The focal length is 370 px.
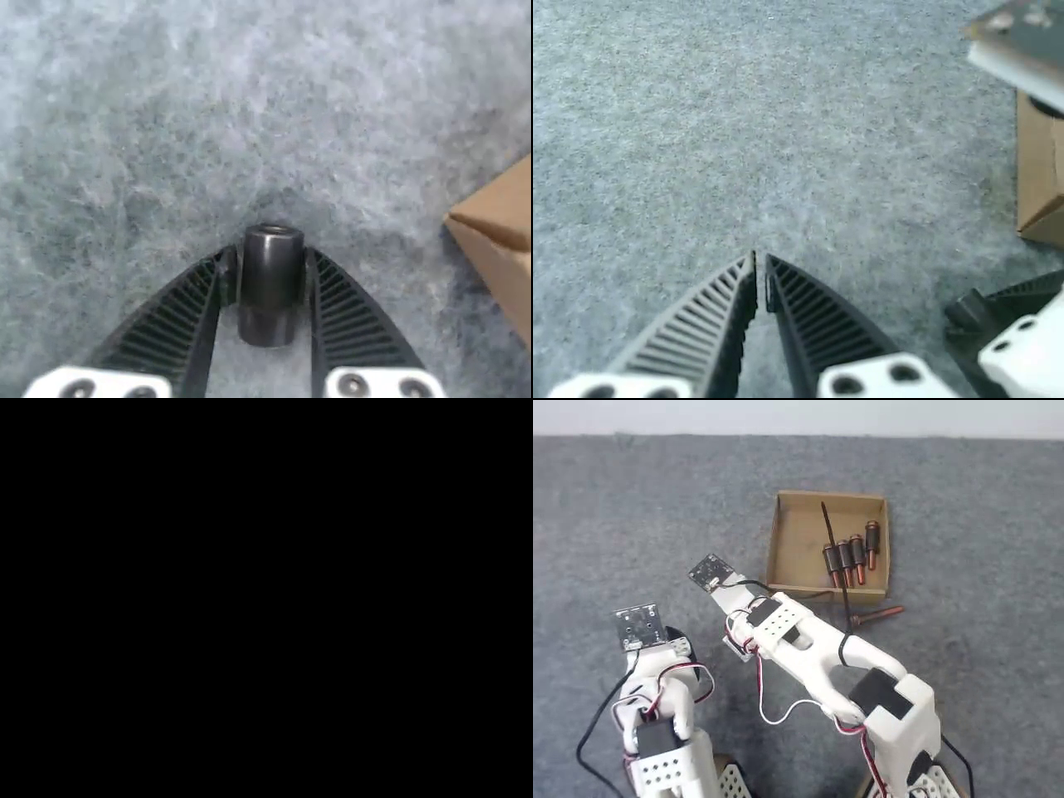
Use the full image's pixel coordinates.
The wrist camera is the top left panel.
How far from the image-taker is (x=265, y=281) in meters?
0.12

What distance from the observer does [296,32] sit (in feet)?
0.42

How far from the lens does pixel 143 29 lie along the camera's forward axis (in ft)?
0.41

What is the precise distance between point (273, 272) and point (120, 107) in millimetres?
75

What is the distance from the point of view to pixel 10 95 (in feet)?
0.41

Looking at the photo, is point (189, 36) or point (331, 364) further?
point (189, 36)

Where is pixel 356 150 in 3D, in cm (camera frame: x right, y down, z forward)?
(2.9, -1.7, 13.2)

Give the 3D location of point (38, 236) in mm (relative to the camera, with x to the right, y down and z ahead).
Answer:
(-82, 13, 131)

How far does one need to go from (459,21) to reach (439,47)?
0.036 ft

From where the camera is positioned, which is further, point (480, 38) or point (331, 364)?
point (480, 38)

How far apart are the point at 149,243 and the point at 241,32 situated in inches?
3.10

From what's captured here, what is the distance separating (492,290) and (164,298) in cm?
11.2

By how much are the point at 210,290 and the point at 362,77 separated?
87 mm

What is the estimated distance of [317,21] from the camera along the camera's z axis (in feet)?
0.42

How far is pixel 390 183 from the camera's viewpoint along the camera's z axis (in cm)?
13.3

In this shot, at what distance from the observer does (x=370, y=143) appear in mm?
132

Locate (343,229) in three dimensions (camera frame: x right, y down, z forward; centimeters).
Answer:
(2.5, 1.1, 13.3)

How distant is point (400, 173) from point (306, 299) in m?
0.06

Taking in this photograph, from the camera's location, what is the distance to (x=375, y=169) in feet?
0.43

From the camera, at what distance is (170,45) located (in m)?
0.12
